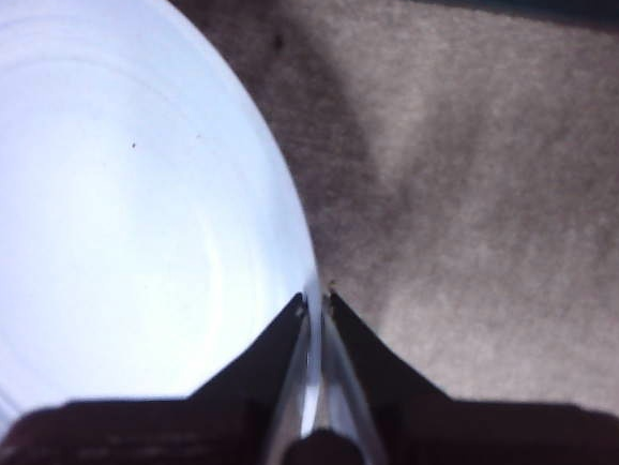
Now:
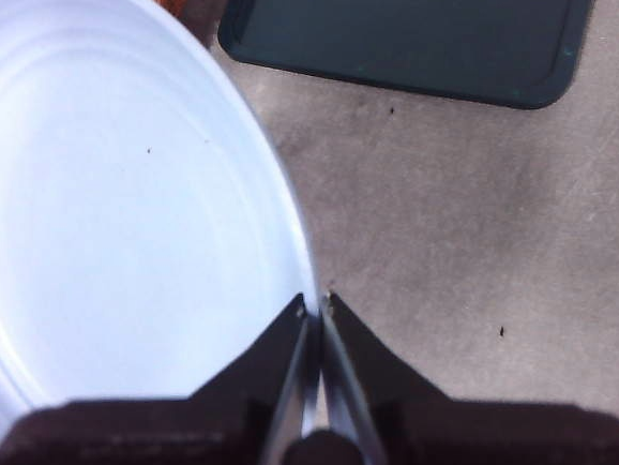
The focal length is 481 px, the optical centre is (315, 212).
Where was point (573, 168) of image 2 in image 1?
out of view
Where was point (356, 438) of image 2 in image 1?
on the gripper
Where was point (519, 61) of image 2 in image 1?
out of view
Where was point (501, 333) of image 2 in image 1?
out of view
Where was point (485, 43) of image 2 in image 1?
out of view
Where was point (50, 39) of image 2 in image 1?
out of view
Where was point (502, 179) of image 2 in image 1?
[560, 243]
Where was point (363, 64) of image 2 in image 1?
out of view
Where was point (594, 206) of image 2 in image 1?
out of view
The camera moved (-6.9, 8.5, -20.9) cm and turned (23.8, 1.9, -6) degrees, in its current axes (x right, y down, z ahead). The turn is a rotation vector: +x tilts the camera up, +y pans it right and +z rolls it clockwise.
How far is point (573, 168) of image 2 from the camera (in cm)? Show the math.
In image 1: out of view, so can't triangulate
Depth ≈ 30.8 cm
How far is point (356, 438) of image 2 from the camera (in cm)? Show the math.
In image 1: it moves with the camera, so can't triangulate
Depth ≈ 8.5 cm
